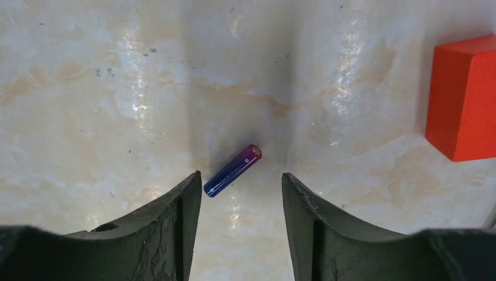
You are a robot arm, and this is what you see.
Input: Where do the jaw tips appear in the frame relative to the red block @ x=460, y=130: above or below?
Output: In the frame, the jaw tips are below the red block @ x=460, y=130.
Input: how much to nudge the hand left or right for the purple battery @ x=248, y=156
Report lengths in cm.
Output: About 0.4 cm to the right.
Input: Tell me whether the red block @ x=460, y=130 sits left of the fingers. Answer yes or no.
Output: no
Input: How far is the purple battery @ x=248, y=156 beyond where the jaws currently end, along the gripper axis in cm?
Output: About 0.8 cm along the axis.
